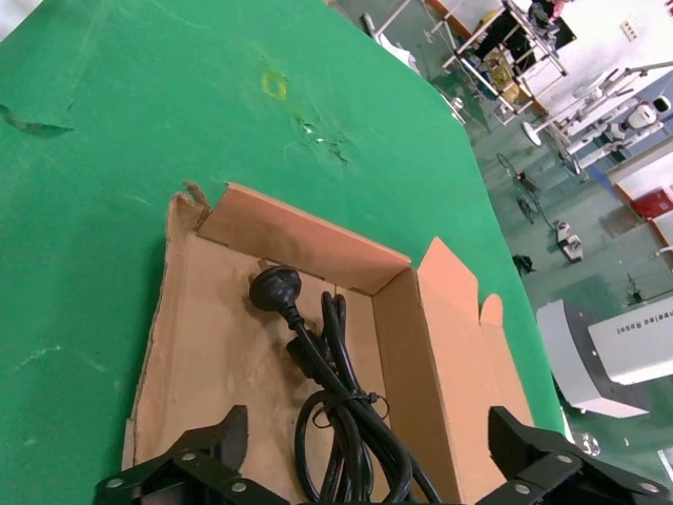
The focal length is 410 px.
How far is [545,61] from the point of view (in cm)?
433.9

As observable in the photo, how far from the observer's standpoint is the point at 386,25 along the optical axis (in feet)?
11.03

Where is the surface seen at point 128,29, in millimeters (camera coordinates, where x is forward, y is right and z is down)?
(351, -181, -194)

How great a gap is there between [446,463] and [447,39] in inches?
201.51

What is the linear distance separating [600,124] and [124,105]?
603.9 cm

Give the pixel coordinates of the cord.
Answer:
(321, 389)

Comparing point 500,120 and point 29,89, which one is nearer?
point 29,89

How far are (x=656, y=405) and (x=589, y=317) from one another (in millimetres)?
1578

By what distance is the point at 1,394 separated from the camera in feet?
0.61

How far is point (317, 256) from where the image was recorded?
1.082ft

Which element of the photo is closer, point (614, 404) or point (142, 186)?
point (142, 186)

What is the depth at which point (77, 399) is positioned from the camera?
0.668 ft

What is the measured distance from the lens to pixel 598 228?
15.485 ft

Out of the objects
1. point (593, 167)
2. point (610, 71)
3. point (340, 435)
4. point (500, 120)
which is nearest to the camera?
point (340, 435)

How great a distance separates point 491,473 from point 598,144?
597.4 cm

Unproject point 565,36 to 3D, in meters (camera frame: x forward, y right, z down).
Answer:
(3.854, 2.143, -2.069)

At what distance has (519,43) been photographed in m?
4.13

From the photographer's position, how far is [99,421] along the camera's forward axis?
0.673 ft
